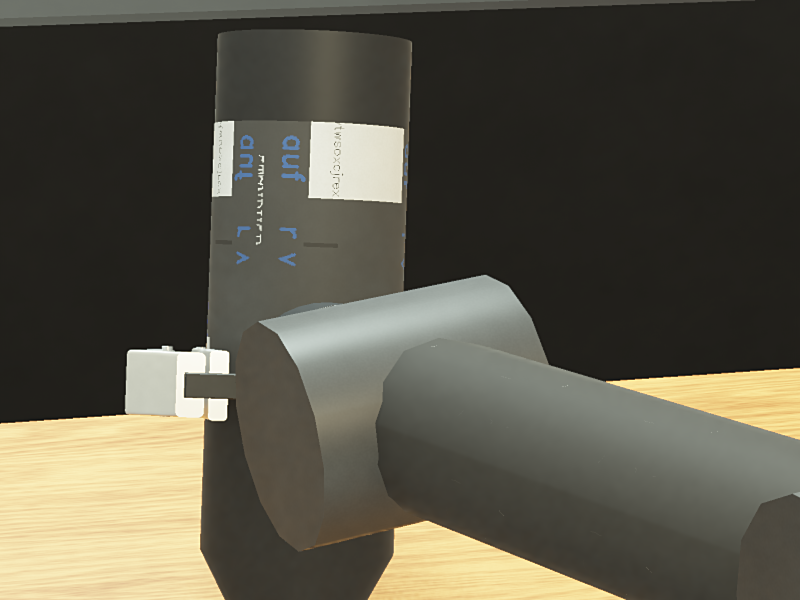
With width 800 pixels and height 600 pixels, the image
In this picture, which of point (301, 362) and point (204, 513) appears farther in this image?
point (204, 513)

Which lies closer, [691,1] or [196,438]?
[196,438]

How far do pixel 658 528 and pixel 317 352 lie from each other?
0.568 feet

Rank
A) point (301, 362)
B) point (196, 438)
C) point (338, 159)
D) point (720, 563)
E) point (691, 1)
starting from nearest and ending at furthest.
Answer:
point (720, 563) → point (301, 362) → point (338, 159) → point (196, 438) → point (691, 1)

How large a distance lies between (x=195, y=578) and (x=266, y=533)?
13.7 centimetres

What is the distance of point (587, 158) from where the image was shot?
196.6 cm

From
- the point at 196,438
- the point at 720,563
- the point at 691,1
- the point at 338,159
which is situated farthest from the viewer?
the point at 691,1

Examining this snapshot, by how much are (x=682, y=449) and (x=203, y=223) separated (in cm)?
114.8

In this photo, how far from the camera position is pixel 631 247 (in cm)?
203.3

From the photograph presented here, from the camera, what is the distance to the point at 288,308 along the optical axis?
116.1 cm

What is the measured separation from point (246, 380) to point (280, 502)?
0.047m

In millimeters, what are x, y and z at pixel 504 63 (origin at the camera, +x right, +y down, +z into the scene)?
(74, -169, 1893)

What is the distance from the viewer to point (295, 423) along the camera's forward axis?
0.930m

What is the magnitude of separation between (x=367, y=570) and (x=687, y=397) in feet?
1.025

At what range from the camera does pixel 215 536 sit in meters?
1.179

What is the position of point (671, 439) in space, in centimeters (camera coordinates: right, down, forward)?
(8.3, 4.3, 81.3)

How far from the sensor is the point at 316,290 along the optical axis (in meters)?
1.161

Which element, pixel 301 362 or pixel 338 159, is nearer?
pixel 301 362

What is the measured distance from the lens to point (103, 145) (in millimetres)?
1863

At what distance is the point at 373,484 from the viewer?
924mm

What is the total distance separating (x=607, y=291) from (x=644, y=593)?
1.248 meters

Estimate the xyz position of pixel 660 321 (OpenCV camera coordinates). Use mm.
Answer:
(205, 17, 2089)

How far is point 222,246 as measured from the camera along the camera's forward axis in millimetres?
1180
